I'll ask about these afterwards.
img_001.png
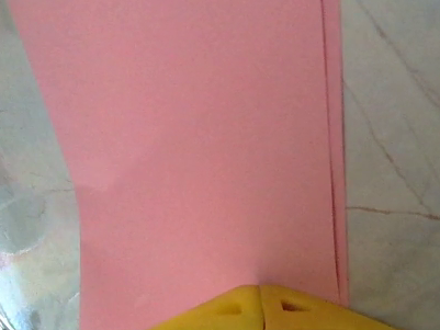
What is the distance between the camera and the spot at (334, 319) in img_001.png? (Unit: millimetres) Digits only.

73

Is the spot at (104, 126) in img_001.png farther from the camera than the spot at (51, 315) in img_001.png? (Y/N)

N

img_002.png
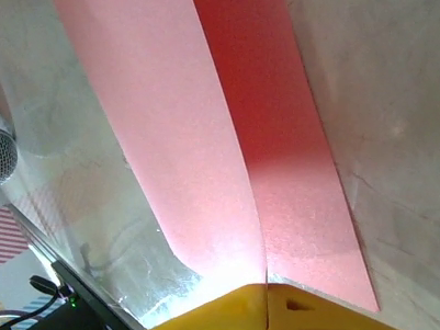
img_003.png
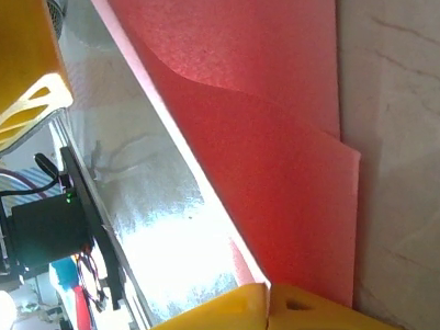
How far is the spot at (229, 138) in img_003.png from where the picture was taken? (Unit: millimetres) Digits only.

85

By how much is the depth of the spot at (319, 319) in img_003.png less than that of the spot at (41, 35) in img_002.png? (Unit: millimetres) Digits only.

117

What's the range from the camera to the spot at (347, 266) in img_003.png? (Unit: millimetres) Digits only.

76

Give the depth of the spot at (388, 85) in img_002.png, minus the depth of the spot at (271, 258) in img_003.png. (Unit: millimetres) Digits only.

-20

